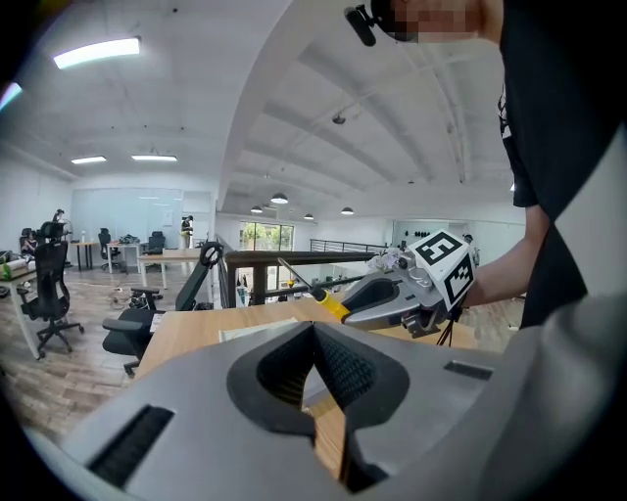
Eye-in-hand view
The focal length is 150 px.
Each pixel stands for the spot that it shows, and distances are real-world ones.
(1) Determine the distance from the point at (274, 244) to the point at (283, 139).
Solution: approximately 427.2 cm
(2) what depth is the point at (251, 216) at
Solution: approximately 616.6 cm
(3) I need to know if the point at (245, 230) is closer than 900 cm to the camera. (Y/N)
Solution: Y
